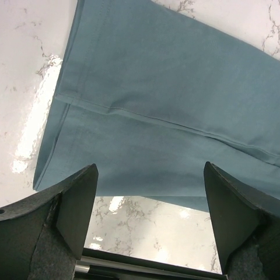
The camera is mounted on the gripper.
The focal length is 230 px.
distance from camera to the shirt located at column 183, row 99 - 11.3 inches
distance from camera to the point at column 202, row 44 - 10.7 inches
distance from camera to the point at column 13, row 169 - 10.5 inches
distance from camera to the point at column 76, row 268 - 4.3 inches
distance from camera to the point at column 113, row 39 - 9.8 inches
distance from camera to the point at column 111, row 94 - 10.5 inches
